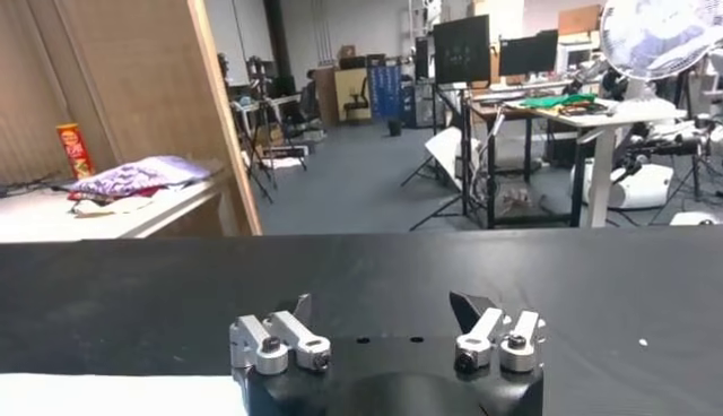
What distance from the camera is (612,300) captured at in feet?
1.315

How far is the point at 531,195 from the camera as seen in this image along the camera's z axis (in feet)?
9.159

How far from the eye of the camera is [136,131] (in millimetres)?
1418

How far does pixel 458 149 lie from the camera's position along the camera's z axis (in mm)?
3241

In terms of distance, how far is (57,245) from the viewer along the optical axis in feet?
2.455

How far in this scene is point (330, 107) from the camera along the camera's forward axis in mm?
6563

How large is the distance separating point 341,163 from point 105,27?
10.458 ft

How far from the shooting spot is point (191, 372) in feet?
1.229

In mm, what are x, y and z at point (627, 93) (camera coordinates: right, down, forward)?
(991, -457, 1390)

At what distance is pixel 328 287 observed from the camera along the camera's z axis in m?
0.493

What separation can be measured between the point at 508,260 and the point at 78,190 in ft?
3.433

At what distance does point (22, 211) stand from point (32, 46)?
0.867 m

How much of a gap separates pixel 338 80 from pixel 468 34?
485.6 cm

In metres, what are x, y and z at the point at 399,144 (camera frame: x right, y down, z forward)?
(0.463, -0.944, 5.005)

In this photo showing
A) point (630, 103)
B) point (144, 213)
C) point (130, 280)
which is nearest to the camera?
point (130, 280)

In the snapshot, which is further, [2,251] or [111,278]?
[2,251]

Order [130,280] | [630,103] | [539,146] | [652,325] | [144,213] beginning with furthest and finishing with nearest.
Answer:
[539,146] > [630,103] > [144,213] > [130,280] > [652,325]

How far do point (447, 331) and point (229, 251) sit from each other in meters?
0.403

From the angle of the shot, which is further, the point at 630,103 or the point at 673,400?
the point at 630,103

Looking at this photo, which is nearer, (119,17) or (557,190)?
(119,17)

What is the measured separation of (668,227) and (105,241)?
0.984 metres

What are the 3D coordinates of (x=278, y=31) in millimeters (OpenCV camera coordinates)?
(-1447, -3071, 6206)

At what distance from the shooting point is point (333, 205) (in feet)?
10.316
